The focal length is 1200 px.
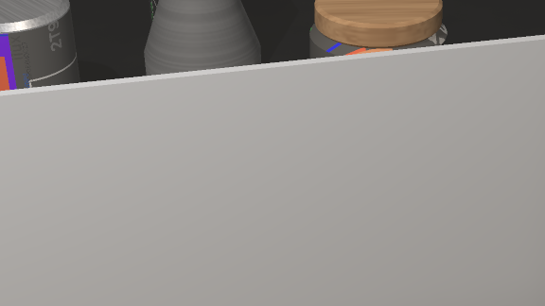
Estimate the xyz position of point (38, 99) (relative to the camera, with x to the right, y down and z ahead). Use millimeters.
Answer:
(-99, -23, 510)

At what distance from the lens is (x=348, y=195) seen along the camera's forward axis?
0.560 metres

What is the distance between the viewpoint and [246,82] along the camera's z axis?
1.716ft

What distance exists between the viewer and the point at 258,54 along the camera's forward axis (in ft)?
2.014

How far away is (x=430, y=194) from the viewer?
0.568 m

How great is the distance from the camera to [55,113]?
0.515 m

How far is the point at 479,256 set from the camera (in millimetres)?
590

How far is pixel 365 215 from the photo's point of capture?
1.861 feet

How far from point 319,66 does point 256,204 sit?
74 mm

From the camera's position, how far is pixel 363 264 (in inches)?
22.86

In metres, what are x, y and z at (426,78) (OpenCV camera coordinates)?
(0.069, -0.033, 0.537)

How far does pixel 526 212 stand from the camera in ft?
1.911

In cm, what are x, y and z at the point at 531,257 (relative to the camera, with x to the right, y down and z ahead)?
(13.0, 5.3, 59.6)

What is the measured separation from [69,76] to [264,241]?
257 mm
